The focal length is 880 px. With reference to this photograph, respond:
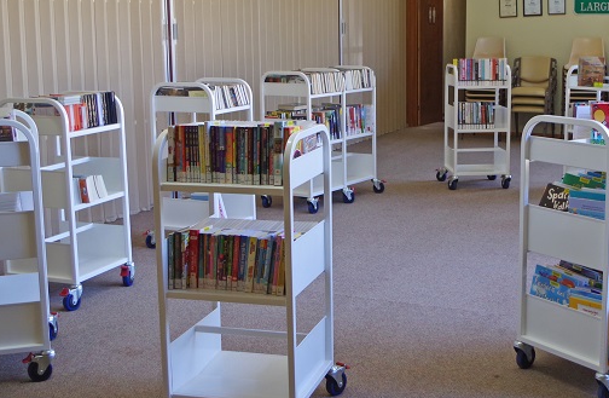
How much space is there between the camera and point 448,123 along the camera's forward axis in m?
8.90

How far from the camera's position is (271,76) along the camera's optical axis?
8.53 metres

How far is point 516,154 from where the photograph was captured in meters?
10.9

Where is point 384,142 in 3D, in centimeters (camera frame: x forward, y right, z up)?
(1205, 110, 78)

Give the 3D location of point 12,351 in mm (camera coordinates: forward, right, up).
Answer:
(4310, -1363, -712)

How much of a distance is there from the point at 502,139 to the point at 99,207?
6882 millimetres

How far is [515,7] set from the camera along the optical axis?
1260 centimetres

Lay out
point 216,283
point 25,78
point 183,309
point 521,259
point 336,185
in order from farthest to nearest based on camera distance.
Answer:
point 336,185 > point 25,78 > point 183,309 > point 521,259 > point 216,283

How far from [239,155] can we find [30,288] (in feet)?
6.59

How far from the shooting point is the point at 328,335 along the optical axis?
4.04m

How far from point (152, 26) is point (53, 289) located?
9.90 feet

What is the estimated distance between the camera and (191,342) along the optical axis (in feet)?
12.9

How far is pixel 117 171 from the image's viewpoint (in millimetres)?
5856

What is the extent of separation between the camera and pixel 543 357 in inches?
173

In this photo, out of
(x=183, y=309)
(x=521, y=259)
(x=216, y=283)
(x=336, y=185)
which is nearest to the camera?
(x=216, y=283)

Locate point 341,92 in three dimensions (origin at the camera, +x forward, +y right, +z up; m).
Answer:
(8.12, 0.34, 0.98)

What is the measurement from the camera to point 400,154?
430 inches

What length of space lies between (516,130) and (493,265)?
24.0 ft

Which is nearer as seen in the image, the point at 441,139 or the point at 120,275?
the point at 120,275

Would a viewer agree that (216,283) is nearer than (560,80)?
Yes

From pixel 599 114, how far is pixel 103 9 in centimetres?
463

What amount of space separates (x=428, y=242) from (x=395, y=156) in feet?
13.6

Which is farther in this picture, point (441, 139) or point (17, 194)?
point (441, 139)
